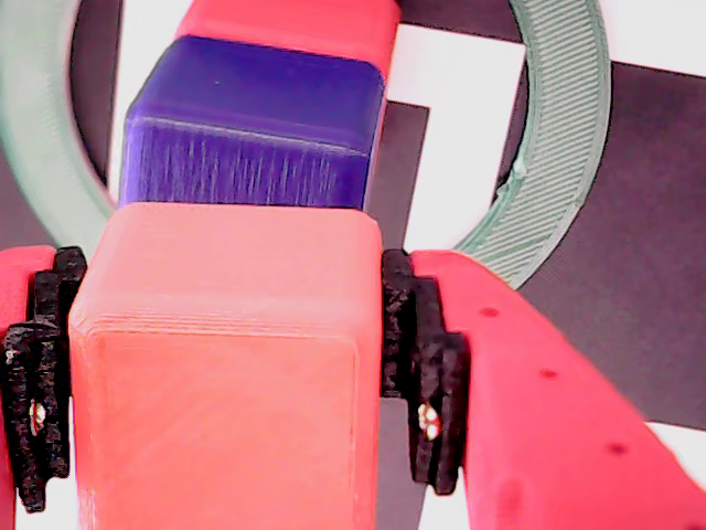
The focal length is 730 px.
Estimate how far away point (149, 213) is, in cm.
12.0
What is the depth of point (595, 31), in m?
0.19
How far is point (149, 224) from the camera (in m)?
0.12
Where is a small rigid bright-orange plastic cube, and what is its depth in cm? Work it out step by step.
Position in the image: (226, 328)
Edge pixels: (72, 366), (380, 366)
Size in the image = 380 - 72 = 308 px
Physical size ≈ 4.4 cm
Distance from the camera = focal length * physical size / size in the image = 730 * 4.4 / 308 = 10.4 cm
